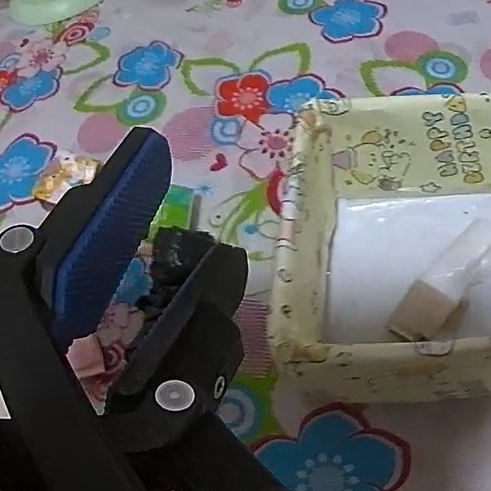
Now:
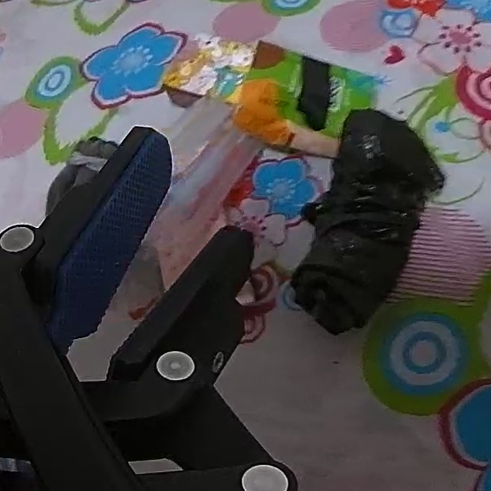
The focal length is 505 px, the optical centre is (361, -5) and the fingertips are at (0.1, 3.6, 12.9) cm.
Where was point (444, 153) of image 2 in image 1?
[249, 253]
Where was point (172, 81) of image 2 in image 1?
[40, 193]
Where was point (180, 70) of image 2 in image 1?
[46, 184]
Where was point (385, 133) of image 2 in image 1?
[184, 247]
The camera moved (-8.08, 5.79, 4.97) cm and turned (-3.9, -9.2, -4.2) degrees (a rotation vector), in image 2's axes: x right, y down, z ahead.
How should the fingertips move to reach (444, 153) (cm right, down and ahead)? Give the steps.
Match in image 1: (249, 253)
Lens distortion: too large to triangulate
Estimated depth ≈ 26.6 cm
Right of the camera ≈ 4.6 cm
Down from the camera ≈ 8.8 cm
From the fingertips = (right, down, depth) - fingertips = (4.6, 8.8, 26.6) - (0.1, 3.6, 12.9) = (4.5, 5.2, 13.7) cm
If I closed now, would that point be between the fingertips? no
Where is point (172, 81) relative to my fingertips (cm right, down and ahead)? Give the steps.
Match in image 1: (40, 193)
Lens distortion: too large to triangulate
Estimated depth ≈ 29.5 cm
Right of the camera ≈ -11.7 cm
Down from the camera ≈ 5.4 cm
From the fingertips = (right, down, depth) - fingertips = (-11.7, 5.4, 29.5) - (0.1, 3.6, 12.9) = (-11.8, 1.8, 16.6) cm
If I closed now, would that point be between the fingertips? no
